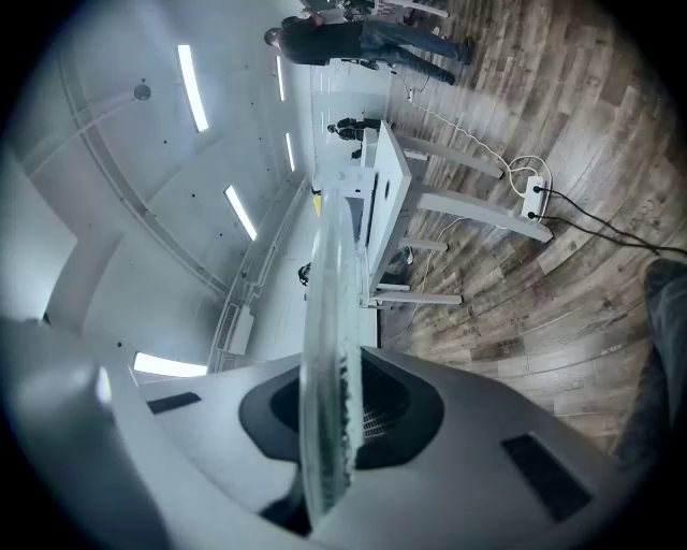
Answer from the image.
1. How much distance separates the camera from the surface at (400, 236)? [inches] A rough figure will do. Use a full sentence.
The range from the camera to the surface at (400, 236) is 21 in.
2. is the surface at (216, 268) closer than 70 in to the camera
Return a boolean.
False
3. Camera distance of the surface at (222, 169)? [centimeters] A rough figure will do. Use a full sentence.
The distance between the lens and the surface at (222, 169) is 253 cm.
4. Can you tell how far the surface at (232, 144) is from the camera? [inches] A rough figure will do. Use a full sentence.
From where the picture was taken, the surface at (232, 144) is about 100 in away.
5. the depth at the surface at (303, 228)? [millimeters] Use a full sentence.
Along the camera's viewing axis, the surface at (303, 228) is 4753 mm out.
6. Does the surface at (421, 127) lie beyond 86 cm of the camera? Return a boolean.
True
